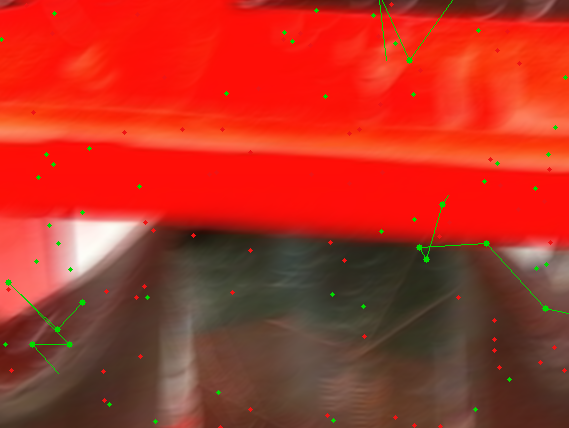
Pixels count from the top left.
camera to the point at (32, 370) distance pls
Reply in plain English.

Roughly 8cm.

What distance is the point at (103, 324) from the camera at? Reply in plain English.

Roughly 10cm from the viewpoint.

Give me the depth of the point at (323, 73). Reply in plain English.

About 11cm from the camera.

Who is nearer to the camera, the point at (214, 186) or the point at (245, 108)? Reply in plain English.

The point at (214, 186), it seems.

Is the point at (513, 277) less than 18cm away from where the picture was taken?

yes

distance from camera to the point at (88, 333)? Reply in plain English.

It's about 9cm away.

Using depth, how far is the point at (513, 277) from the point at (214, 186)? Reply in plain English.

About 5cm, straight-line.

